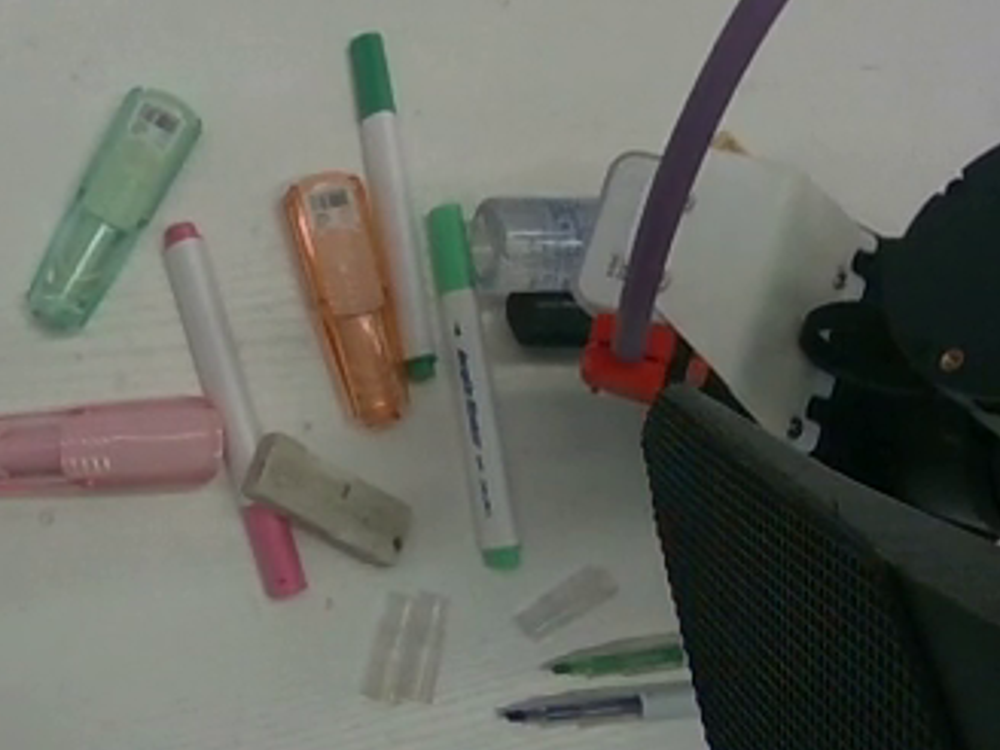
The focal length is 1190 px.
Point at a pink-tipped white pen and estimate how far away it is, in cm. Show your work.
Position in the image: (190, 272)
Opposite edges: (175, 223), (288, 597)
Size in pixels = √((288 - 175)² + (597 - 223)²) = 391 px
Actual size ≈ 12.3 cm
Depth = focal length · actual size / size in pixels = 1190 · 12.3 / 391 = 37.4 cm
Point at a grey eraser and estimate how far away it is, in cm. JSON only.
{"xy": [367, 522], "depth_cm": 36.8}
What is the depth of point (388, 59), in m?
0.426
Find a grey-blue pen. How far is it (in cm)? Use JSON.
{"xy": [666, 699], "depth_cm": 38.8}
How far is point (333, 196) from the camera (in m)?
0.394
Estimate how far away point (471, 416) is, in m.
0.393
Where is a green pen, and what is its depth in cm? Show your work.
Position in the image: (150, 135)
Opposite edges: (42, 321), (173, 97)
Size in pixels = √((173 - 42)² + (321 - 97)²) = 259 px
Actual size ≈ 8.4 cm
Depth = focal length · actual size / size in pixels = 1190 · 8.4 / 259 = 38.6 cm
